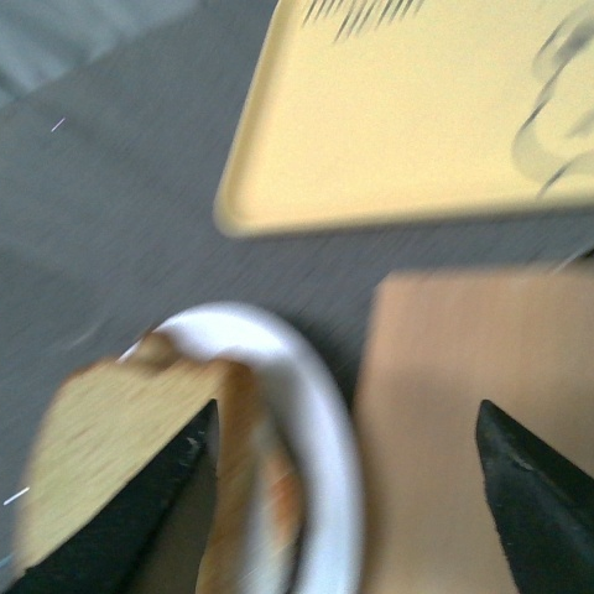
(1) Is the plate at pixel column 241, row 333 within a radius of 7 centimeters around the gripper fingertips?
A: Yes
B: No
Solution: B
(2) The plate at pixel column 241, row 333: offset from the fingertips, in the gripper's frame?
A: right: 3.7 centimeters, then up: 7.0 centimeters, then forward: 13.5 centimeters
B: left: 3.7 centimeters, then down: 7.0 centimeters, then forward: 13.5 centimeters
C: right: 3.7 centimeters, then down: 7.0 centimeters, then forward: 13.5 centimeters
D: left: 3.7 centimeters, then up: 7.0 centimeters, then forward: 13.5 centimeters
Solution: B
